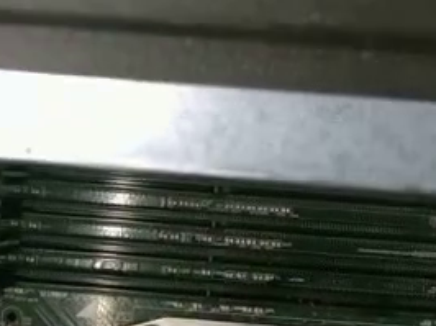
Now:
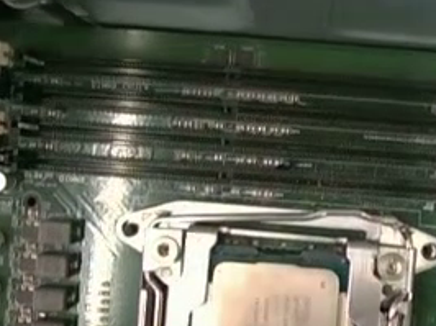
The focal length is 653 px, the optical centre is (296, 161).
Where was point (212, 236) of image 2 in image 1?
out of view
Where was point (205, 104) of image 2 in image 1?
[192, 218]
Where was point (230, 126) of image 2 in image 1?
[219, 239]
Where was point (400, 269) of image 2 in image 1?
out of view
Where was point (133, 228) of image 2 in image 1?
out of view
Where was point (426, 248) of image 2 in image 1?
out of view
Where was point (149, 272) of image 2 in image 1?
out of view
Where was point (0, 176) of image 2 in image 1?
out of view
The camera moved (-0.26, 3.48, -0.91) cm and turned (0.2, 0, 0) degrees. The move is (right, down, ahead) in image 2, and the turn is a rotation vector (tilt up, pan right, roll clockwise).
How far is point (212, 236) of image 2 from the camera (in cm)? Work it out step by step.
Same point in image 1: out of view, so can't triangulate
Depth by eye: about 19.7 cm
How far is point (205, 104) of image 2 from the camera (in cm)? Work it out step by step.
Same point in image 1: (192, 218)
Lens distortion: small
With the camera's turn undone = (192, 218) rotated by (-0.2, 0, 0) degrees = (192, 220)
Shift in y = 220 - 104 = 116 px
Pixels from centre = 220 - 161 = 59 px
Depth = (focal length * move down - pixels from centre * move ahead) / shift = (653 * 3.48 - 59 * (-0.91)) / 116 = (2272.44 - (-53.69)) / 116 = 2326.13 / 116 = 20.1 cm
